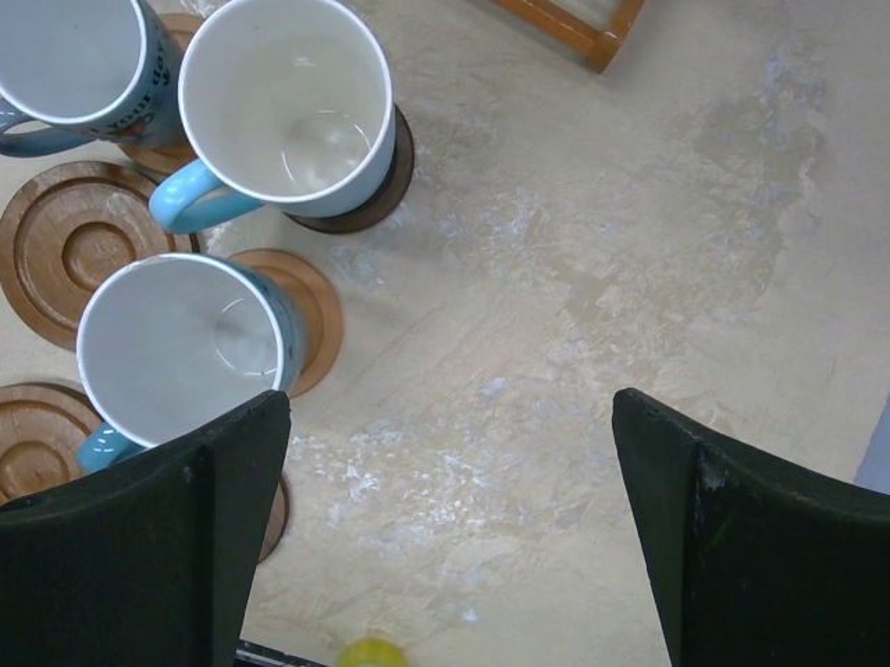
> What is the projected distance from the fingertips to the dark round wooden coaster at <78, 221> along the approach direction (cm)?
Roughly 16.3 centimeters ahead of the tips.
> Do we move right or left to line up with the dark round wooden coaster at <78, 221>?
Easy: left.
